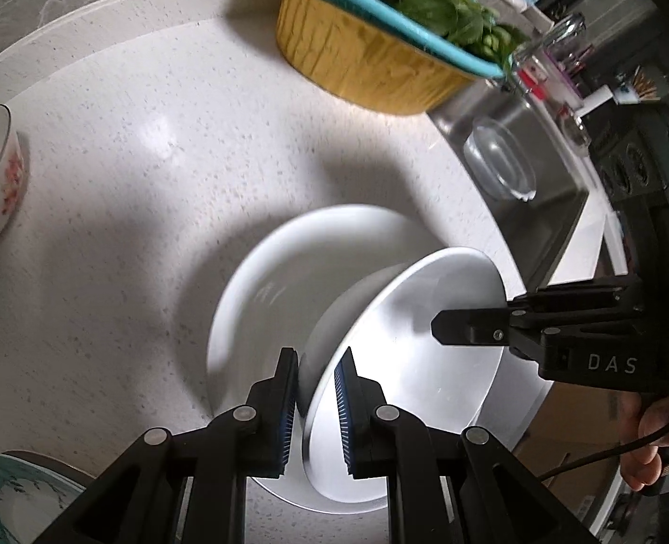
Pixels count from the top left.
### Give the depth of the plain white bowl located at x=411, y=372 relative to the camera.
16.9 centimetres.

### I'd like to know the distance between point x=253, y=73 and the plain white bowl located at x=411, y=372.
24.7 centimetres.

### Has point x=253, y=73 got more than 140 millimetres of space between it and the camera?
Yes.

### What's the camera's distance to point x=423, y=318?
16.8 centimetres.

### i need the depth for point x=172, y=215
15.1 centimetres.

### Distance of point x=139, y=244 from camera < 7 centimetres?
No.

